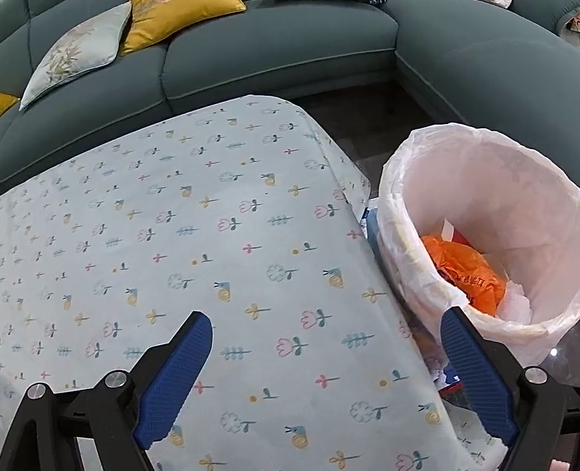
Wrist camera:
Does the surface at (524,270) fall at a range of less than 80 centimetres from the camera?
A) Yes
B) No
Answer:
A
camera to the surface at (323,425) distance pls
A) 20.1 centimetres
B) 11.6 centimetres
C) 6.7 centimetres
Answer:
A
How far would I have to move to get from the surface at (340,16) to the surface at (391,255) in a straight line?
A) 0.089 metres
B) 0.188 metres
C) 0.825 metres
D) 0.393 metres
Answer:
C
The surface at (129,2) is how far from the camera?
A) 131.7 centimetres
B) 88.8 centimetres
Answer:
B
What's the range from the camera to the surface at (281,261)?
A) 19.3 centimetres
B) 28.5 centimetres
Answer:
B
